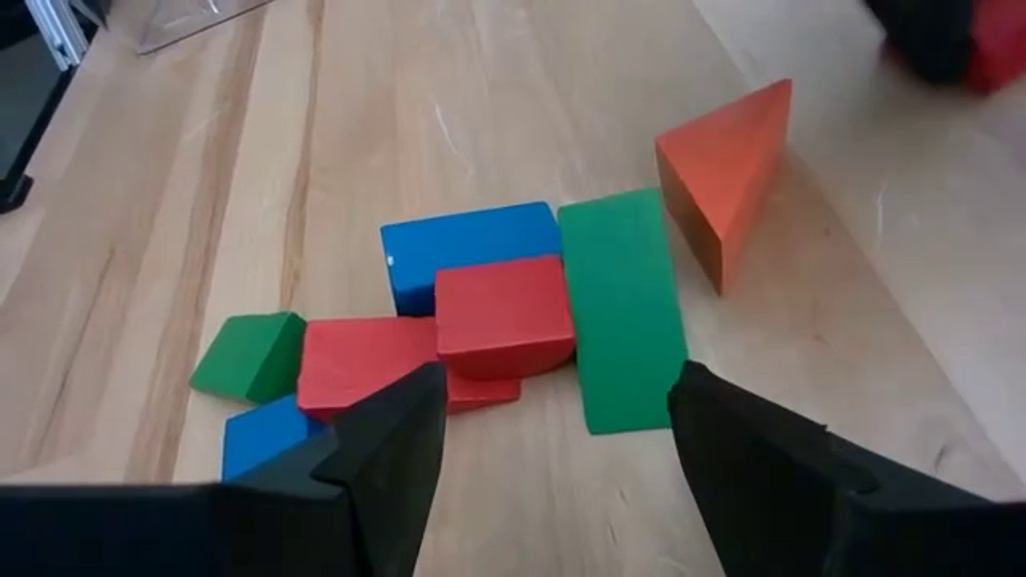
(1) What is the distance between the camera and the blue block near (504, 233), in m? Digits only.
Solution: 0.177
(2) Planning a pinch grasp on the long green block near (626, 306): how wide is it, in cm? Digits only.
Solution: 2.9
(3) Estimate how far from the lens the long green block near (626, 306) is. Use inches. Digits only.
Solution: 5.7
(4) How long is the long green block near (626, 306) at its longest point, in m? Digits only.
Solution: 0.065
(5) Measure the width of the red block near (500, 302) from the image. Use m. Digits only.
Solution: 0.037
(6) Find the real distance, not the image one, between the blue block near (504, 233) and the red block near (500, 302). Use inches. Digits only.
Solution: 1.4
